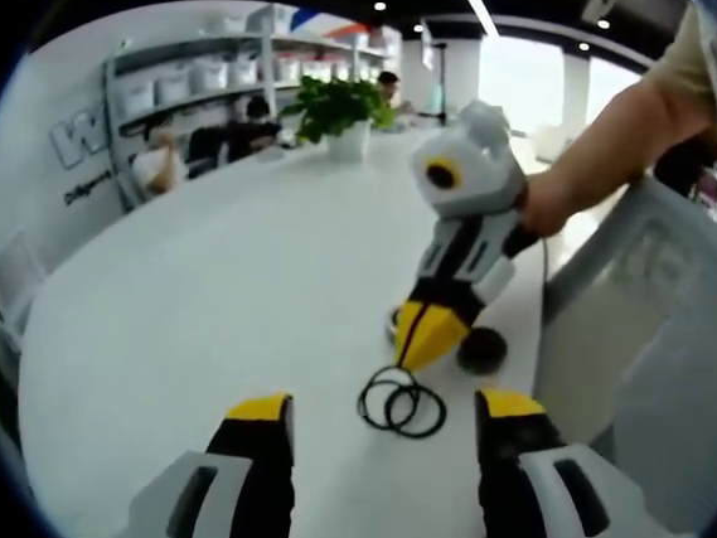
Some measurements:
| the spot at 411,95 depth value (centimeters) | 389.2 |
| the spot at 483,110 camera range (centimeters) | 15.0 |
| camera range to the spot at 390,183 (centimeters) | 59.7 |
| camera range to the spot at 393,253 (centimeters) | 35.2 |
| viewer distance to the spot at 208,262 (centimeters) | 37.5 |
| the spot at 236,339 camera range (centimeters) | 24.8 |
